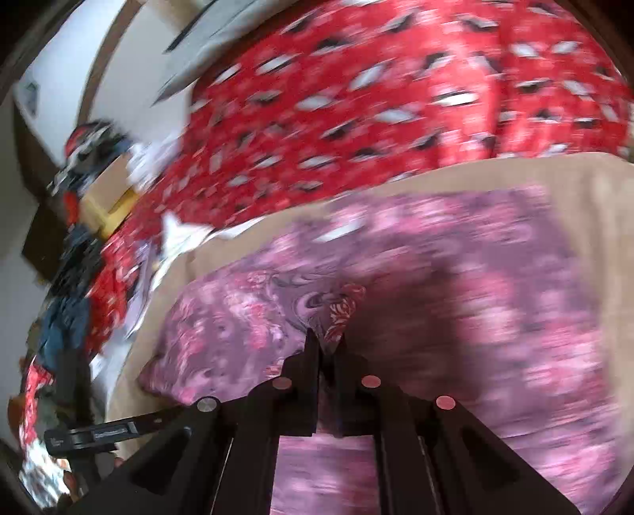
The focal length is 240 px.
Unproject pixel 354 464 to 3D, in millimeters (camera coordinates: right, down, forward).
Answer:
(21, 124, 119)

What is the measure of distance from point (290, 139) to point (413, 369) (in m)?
0.341

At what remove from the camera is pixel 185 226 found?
56.2 cm

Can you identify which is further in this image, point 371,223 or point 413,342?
point 371,223

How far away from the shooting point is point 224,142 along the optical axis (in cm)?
35.1

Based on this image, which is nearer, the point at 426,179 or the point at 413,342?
the point at 413,342

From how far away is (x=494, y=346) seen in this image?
120 millimetres

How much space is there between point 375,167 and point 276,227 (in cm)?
17.2

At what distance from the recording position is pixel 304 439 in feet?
0.472

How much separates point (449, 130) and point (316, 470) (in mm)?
385

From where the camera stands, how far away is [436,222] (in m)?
0.198

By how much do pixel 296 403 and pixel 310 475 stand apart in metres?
0.107

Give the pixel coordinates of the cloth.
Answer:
[246, 317]

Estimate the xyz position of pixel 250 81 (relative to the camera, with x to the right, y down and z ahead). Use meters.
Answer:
(-0.100, -0.267, 0.255)

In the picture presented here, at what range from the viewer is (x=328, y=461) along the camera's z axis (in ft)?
0.418

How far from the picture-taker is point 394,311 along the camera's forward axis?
171mm

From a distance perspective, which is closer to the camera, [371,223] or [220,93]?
[371,223]

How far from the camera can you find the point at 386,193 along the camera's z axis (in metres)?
0.260
